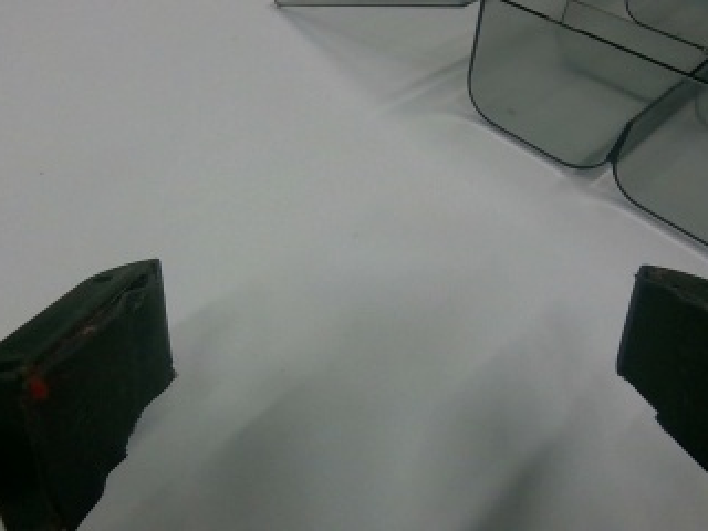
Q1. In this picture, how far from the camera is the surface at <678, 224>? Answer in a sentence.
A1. That's 151 millimeters.

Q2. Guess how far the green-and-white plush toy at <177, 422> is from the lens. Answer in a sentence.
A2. The camera can't see the green-and-white plush toy from here.

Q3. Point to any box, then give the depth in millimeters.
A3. <644, 122>, 141 millimeters

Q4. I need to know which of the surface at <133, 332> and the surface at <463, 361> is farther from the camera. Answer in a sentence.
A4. The more distant is the surface at <463, 361>.

